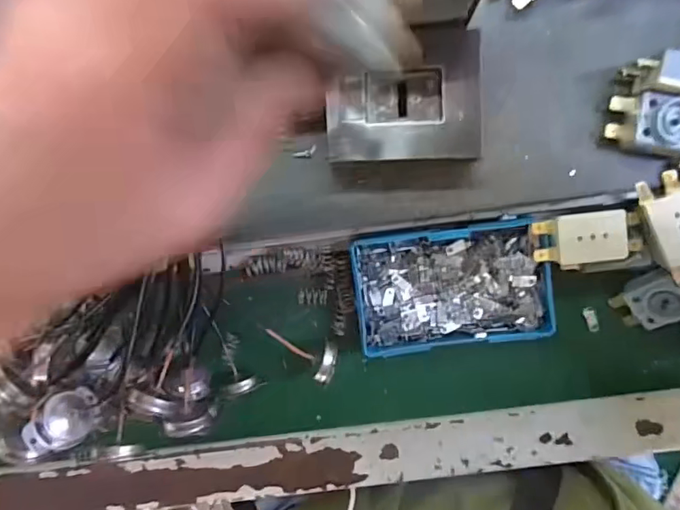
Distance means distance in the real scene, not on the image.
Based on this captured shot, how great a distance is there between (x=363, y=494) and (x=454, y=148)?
0.24m

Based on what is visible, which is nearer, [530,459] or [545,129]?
[545,129]

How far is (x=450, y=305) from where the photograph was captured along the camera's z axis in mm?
316

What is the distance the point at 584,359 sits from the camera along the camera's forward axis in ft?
1.09

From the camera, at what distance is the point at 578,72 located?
285mm

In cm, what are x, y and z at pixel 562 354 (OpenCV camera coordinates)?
(14.6, 6.5, 33.3)

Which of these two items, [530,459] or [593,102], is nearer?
[593,102]

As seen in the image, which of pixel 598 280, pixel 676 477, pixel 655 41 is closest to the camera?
pixel 655 41

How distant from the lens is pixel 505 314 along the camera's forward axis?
1.017 ft

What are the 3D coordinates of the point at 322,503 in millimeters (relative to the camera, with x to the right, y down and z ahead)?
(-14, 192, 398)

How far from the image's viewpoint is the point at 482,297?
314mm

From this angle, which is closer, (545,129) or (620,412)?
(545,129)

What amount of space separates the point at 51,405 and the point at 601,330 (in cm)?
31.6

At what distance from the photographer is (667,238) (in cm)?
27.6

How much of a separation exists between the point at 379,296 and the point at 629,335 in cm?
16.3

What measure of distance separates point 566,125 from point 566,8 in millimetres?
64

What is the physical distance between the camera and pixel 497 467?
0.33 meters

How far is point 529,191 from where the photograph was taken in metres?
0.29

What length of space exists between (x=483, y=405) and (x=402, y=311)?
0.303 ft

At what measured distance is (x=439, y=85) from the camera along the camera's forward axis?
26.8 centimetres

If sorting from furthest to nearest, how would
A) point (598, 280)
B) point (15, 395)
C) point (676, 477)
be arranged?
point (676, 477) > point (598, 280) > point (15, 395)

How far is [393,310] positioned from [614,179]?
14.7cm

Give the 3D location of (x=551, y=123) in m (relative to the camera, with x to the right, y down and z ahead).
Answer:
(0.120, -0.075, 0.288)
